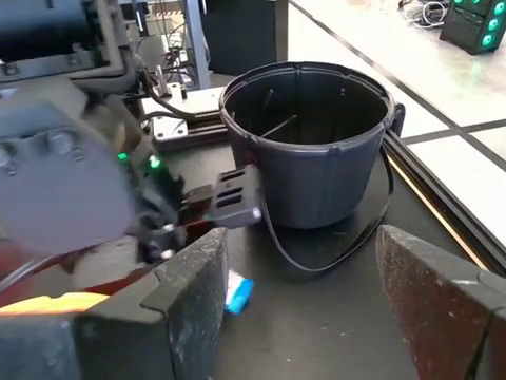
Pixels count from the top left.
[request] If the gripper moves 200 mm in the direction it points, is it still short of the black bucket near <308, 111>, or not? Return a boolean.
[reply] True
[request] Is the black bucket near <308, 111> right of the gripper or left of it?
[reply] Right
